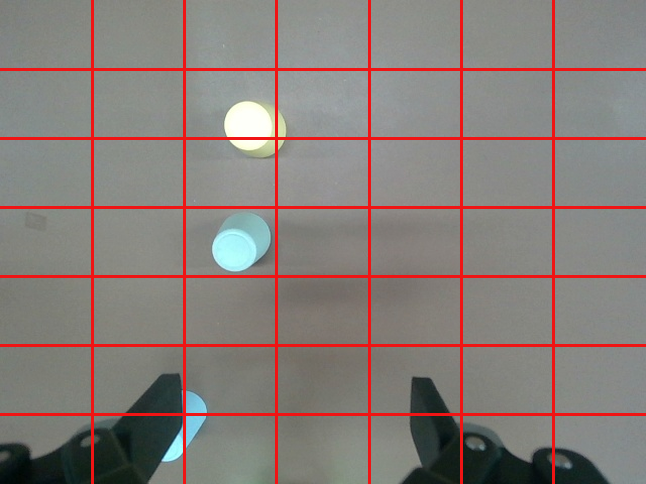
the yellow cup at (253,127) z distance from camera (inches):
18.1
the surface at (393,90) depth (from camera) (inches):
20.8
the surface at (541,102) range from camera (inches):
21.0
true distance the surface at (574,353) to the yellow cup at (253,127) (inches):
23.6
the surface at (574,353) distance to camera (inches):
24.4
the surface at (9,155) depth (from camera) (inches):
21.4
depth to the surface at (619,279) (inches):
23.3
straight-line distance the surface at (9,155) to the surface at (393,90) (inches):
21.4
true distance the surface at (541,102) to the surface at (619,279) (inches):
11.8
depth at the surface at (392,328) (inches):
24.0
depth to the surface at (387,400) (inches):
25.1
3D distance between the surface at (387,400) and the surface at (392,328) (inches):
5.1
